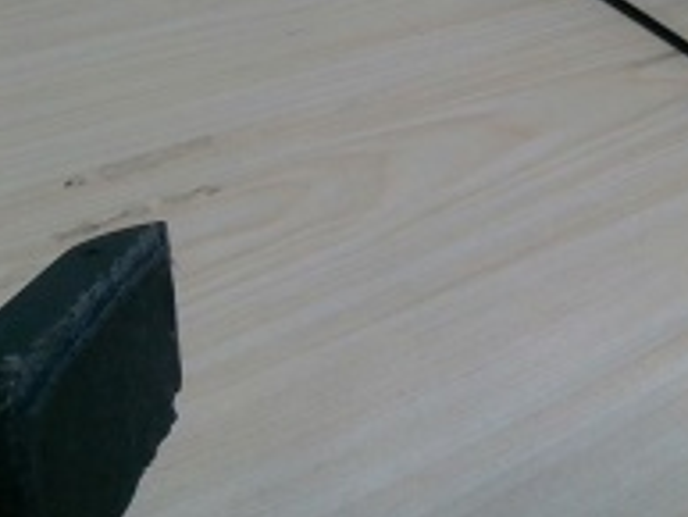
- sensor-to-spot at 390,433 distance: 20 cm
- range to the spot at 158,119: 29 cm
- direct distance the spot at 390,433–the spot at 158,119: 16 cm
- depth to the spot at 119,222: 25 cm
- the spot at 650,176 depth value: 26 cm
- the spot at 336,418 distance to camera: 20 cm
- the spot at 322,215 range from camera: 25 cm
